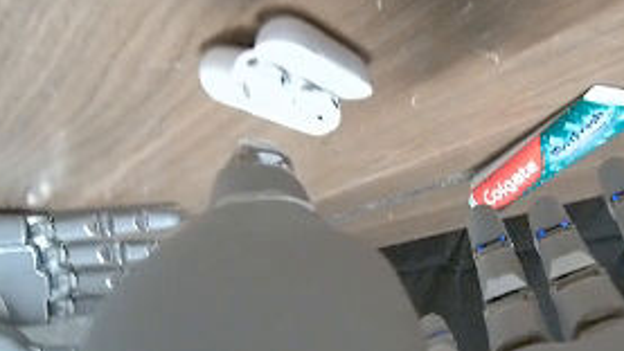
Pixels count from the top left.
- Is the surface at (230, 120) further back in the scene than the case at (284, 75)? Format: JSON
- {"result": true}
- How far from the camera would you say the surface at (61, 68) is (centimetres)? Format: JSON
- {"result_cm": 23.5}
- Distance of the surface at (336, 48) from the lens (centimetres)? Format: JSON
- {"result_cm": 21.7}
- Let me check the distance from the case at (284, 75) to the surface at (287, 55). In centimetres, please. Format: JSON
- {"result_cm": 1.1}
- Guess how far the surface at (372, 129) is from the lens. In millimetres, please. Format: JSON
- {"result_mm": 313}
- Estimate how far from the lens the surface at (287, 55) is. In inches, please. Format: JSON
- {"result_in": 8.1}
